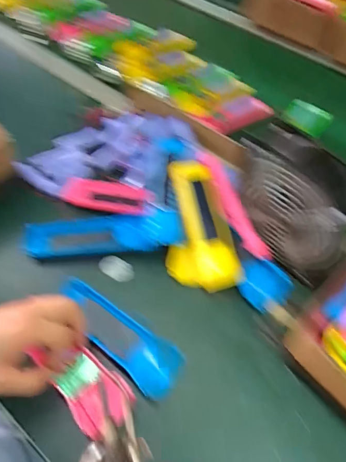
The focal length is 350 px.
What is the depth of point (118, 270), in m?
0.436
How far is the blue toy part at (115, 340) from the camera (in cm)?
37.7
